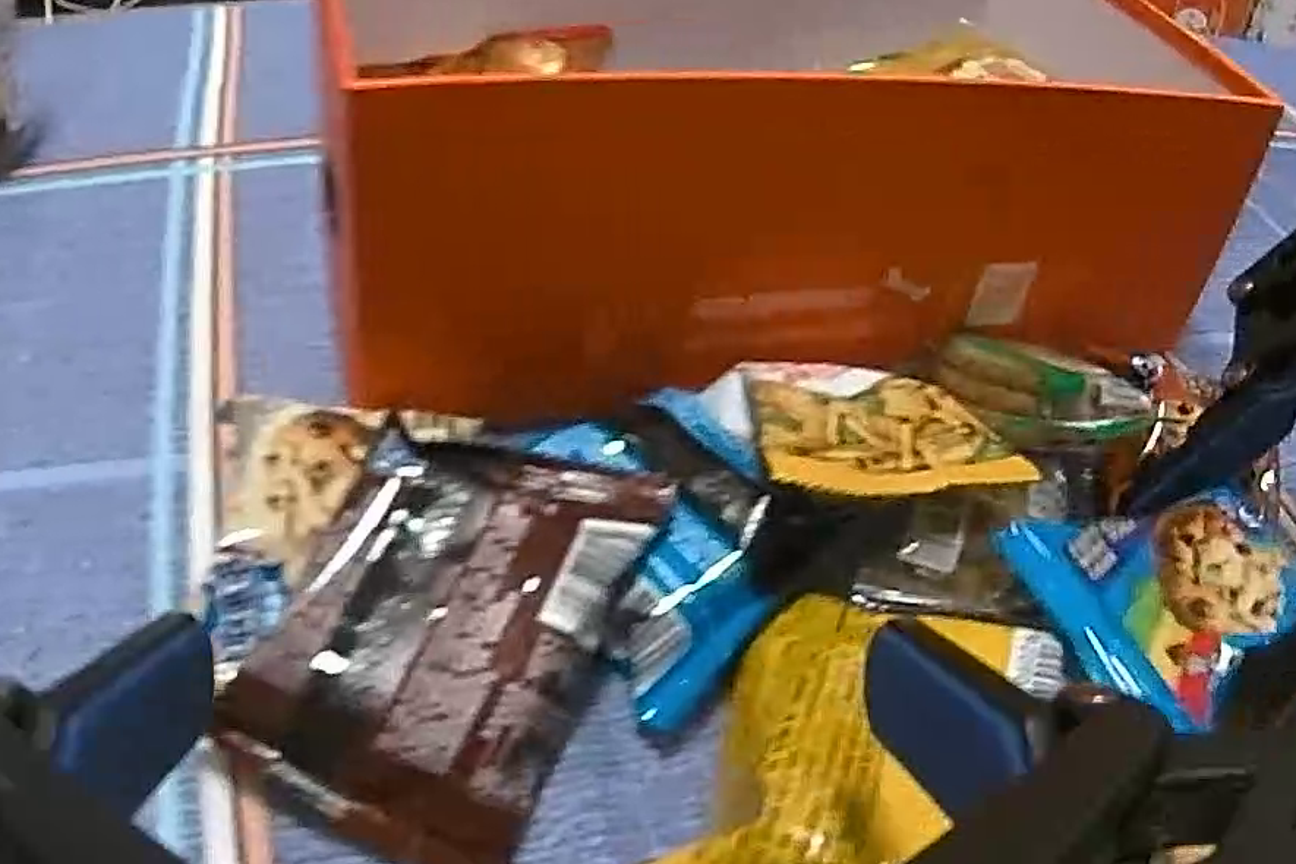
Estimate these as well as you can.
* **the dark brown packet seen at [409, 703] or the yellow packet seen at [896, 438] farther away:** yellow packet
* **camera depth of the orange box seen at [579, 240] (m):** 0.26
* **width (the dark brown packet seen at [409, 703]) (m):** 0.06
